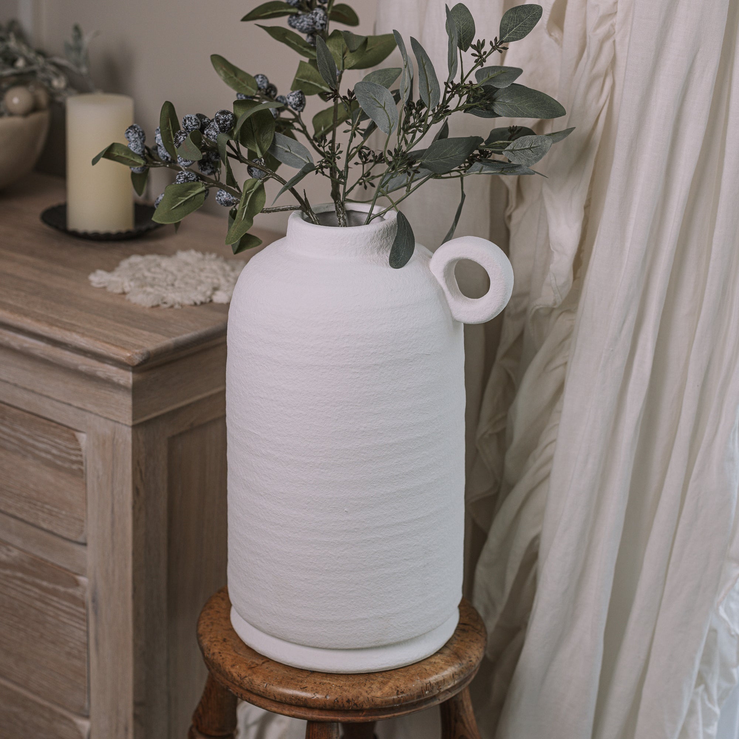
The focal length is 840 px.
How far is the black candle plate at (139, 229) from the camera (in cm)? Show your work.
Endpoints: (47, 224), (160, 224)
Real size ≈ 16.4 cm
Apparent size = 160 - 47 = 113 px
Distance from the camera = focal length · real size / apparent size = 840 · 16.4 / 113 = 121.9 cm
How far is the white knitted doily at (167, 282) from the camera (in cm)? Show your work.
Endpoints: (89, 279), (244, 265)
Real size ≈ 19.2 cm
Apparent size = √((244 - 89)² + (279 - 265)²) = 156 px
Distance from the camera = focal length · real size / apparent size = 840 · 19.2 / 156 = 103.4 cm
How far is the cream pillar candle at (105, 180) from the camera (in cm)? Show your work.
Endpoints: (100, 92), (99, 232)
Real size ≈ 19.5 cm
Apparent size = √((100 - 99)² + (232 - 92)²) = 140 px
Distance from the camera = focal length · real size / apparent size = 840 · 19.5 / 140 = 117.0 cm
